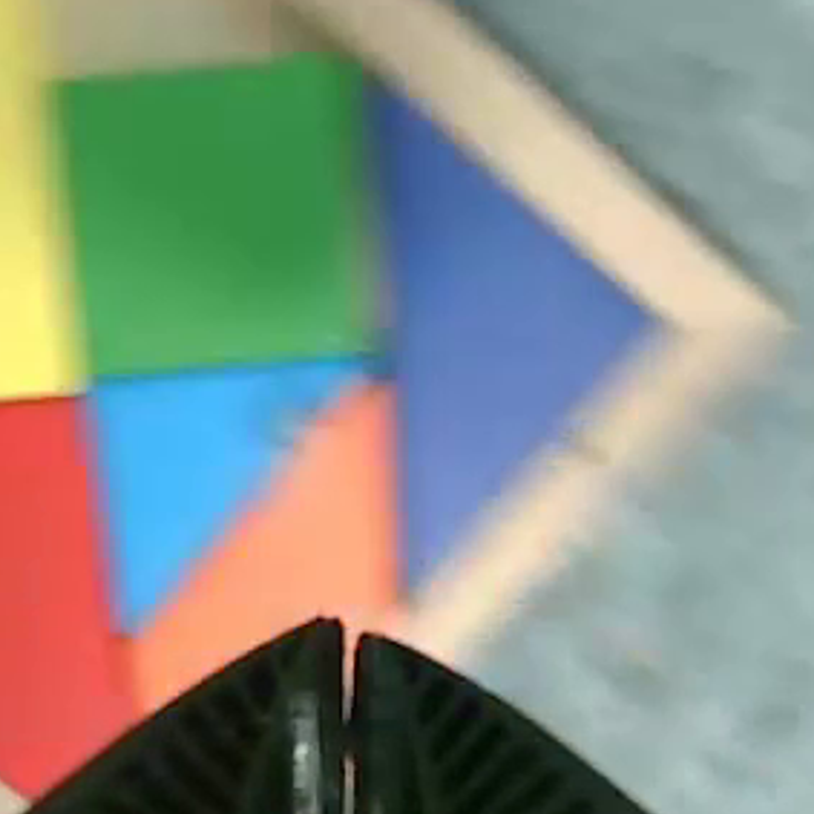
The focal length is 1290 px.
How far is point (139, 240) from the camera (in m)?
0.159
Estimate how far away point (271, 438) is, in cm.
16.5
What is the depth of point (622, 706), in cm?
18.2
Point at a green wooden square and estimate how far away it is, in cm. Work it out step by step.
Pixel: (220, 182)
Edge pixels: (72, 227), (367, 200)
Span in the image = √((367 - 72)² + (227 - 200)²) = 296 px
Physical span ≈ 3.6 cm
Depth = focal length × physical span / span in the image = 1290 × 3.6 / 296 = 15.7 cm
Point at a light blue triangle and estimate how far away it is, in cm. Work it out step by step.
Pixel: (188, 441)
Edge pixels: (112, 381), (250, 502)
Span in the image = √((250 - 112)² + (502 - 381)²) = 184 px
Physical span ≈ 2.3 cm
Depth = focal length × physical span / span in the image = 1290 × 2.3 / 184 = 16.1 cm
